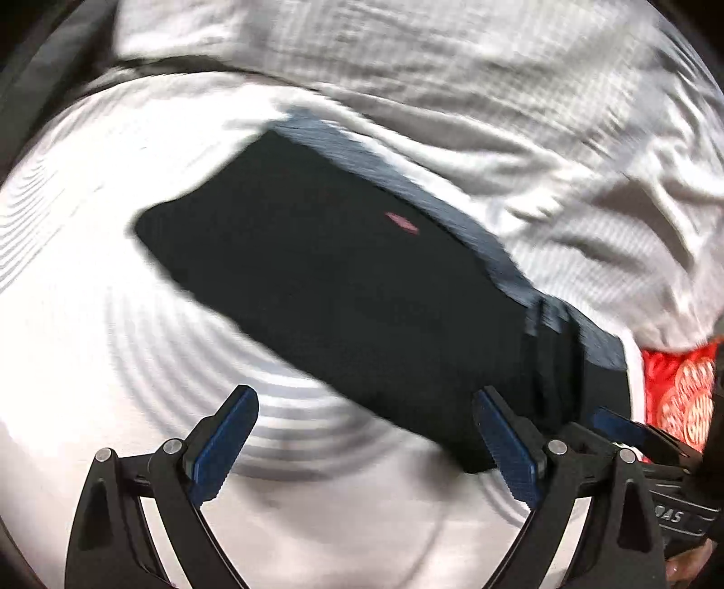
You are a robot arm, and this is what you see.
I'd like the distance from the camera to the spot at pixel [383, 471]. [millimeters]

171 mm

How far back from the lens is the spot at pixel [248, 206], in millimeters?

174 mm

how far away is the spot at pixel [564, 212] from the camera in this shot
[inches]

10.4 in

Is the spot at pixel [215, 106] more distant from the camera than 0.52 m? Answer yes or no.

No

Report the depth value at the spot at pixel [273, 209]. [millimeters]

180 mm

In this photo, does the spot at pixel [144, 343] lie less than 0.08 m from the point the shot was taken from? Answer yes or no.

No

